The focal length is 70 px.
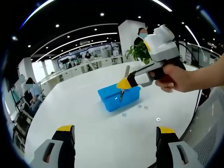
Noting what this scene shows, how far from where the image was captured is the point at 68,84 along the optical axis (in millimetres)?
702

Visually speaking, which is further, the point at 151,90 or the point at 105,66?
the point at 105,66

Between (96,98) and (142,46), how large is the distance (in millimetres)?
596

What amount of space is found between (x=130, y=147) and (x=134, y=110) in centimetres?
14.6

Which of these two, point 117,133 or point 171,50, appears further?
point 117,133

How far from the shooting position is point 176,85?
13.5cm

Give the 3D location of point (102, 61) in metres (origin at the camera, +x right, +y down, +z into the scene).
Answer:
(-0.502, -1.075, 2.587)

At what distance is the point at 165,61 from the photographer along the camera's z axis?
120mm

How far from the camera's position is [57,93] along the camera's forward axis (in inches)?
21.83

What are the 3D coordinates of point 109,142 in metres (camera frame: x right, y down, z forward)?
(-0.020, 0.151, 0.177)

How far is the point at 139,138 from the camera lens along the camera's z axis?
0.566ft

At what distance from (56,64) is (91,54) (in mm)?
3020

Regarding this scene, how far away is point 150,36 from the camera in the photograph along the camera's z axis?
0.11 m

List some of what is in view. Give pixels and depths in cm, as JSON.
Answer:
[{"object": "tweezers", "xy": [121, 94], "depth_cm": 22.0}]

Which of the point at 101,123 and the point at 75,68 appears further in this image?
the point at 75,68

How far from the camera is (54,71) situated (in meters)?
3.74

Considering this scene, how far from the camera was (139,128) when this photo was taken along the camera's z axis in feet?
0.67

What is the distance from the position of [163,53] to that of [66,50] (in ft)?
20.71
